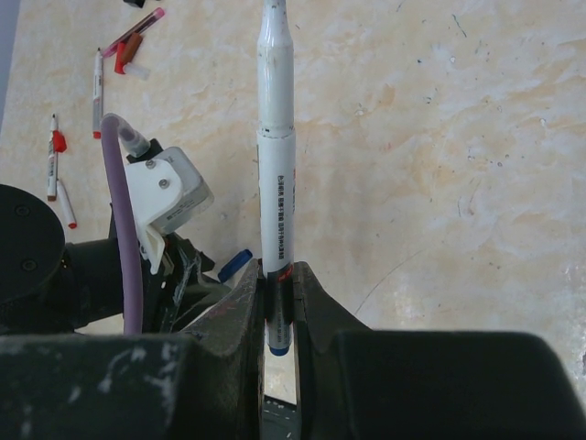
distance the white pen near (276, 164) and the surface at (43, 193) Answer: About 57.8 cm.
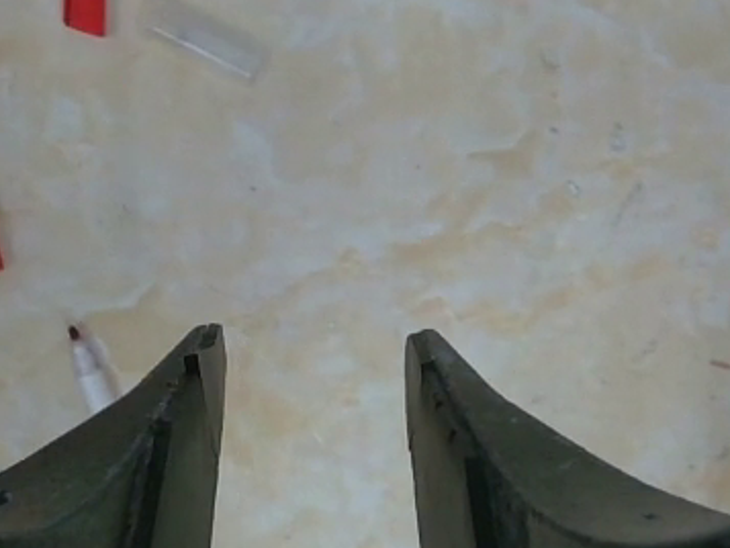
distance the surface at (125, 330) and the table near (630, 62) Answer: About 20.9 cm.
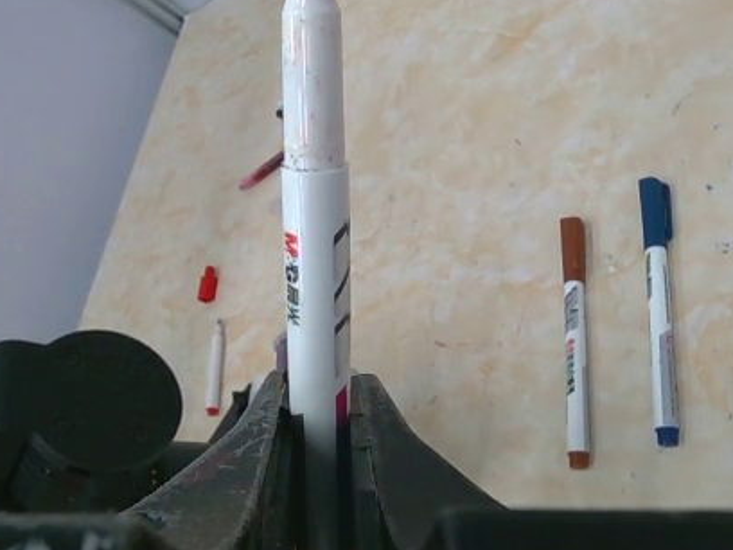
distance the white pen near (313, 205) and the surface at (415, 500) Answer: About 4.3 cm.
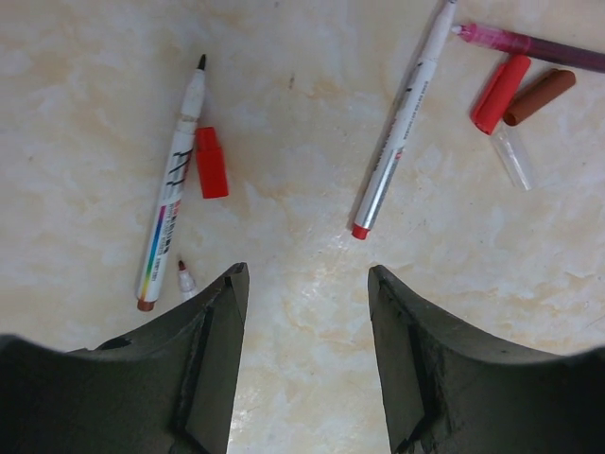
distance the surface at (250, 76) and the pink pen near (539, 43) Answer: About 15.2 cm.
